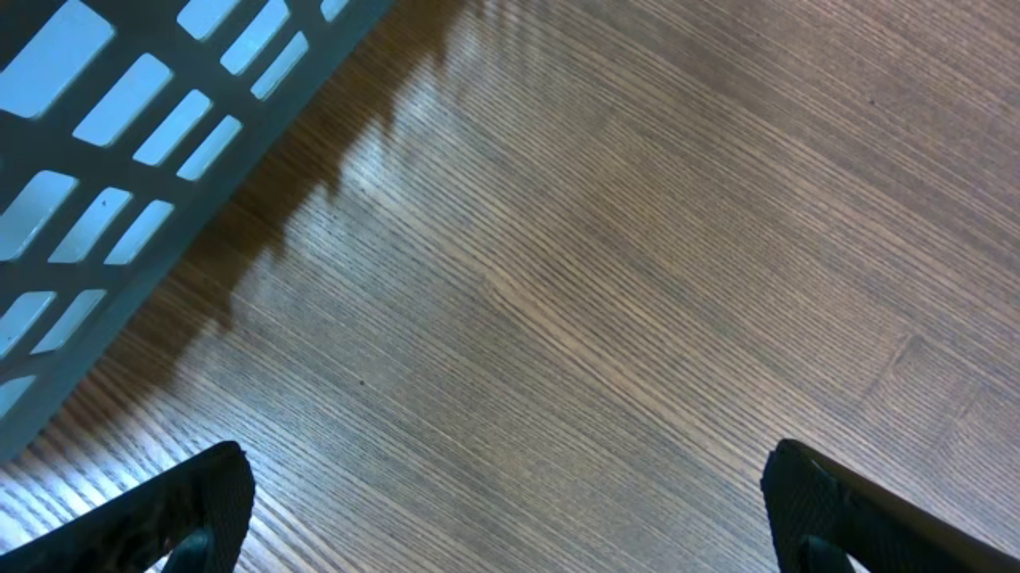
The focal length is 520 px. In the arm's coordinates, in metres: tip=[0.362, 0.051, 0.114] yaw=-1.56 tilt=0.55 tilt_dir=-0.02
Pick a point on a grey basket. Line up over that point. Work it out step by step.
Grey basket: at (156, 88)
Where the gripper would land: (505, 393)
Gap right in the picture ≈ -0.097 m
Gap up in the picture ≈ 0.092 m
Picture right, in the arm's axes = (cos(yaw), sin(yaw)) = (cos(-1.56), sin(-1.56)) = (0.011, -1.000)
Picture up, in the arm's axes = (-sin(yaw), cos(yaw)) = (1.000, 0.011)
Move = gap right * picture right + gap up * picture up = -0.097 * (0.011, -1.000) + 0.092 * (1.000, 0.011) = (0.091, 0.098) m
New position = tip + move = (0.362, 0.051) + (0.091, 0.098) = (0.453, 0.149) m
Distance to move = sqrt(0.091^2 + 0.098^2) = 0.134 m
Lined up before the move (within 0.02 m)? 0.134 >= 0.02, so no
